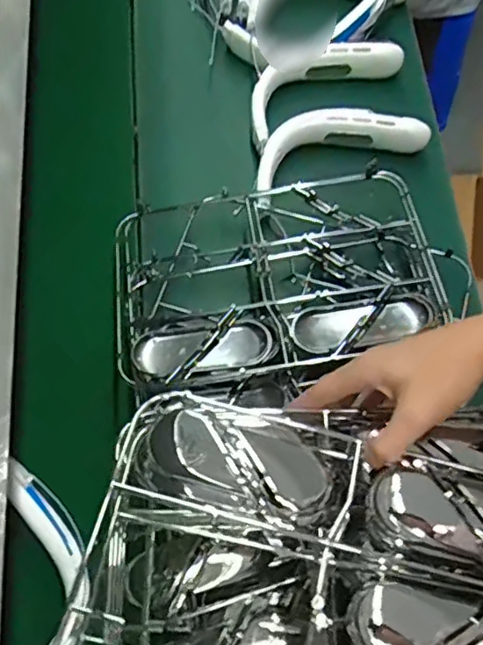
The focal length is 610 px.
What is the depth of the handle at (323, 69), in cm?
78.1
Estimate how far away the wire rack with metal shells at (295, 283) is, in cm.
66.0
